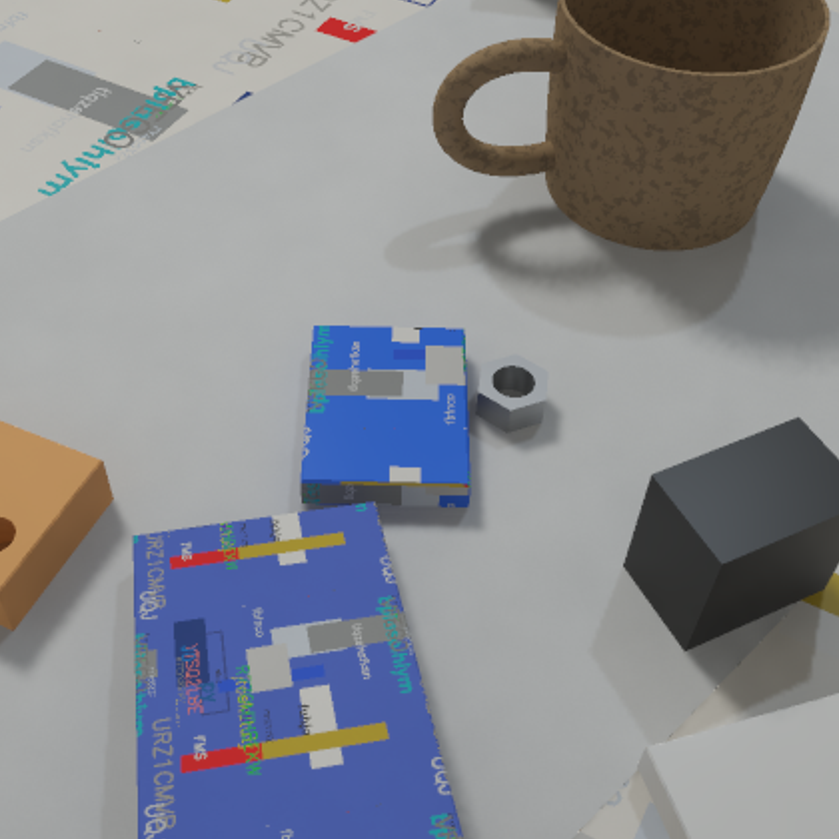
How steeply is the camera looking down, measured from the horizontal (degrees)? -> 49°
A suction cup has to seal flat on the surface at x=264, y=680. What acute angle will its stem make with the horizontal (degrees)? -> 79°
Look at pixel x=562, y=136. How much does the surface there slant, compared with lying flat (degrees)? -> 87°
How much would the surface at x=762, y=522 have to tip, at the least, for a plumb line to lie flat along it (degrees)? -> 90°
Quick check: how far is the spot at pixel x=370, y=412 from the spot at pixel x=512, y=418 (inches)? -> 1.6 inches
